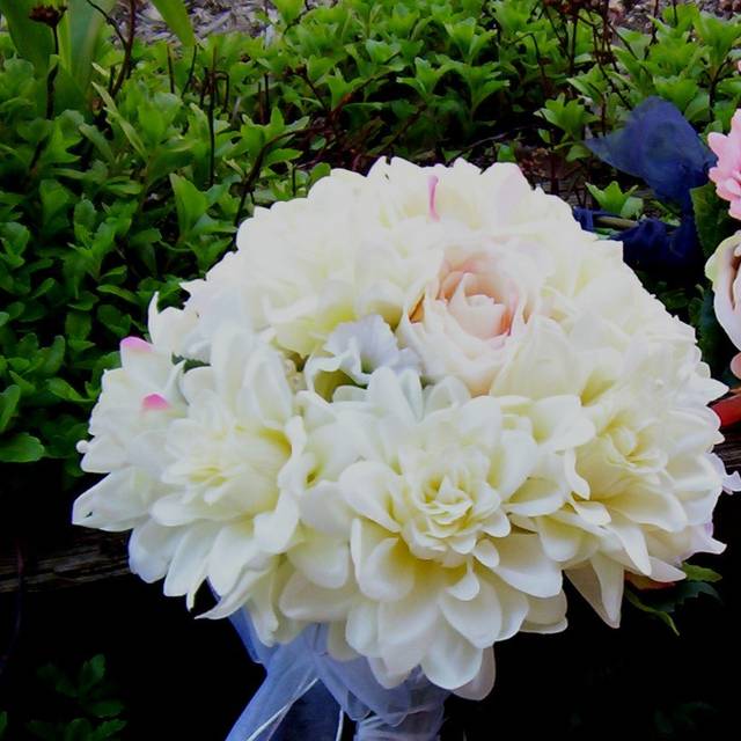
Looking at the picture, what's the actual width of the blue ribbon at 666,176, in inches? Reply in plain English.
Edge to edge, the blue ribbon at 666,176 spans 2.8 in.
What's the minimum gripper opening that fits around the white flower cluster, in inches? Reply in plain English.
The white flower cluster is roughly 9.3 in across.
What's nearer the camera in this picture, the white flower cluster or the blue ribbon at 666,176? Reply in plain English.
Looking at the white flower cluster and the blue ribbon at 666,176, what sits nearer the lens is the white flower cluster.
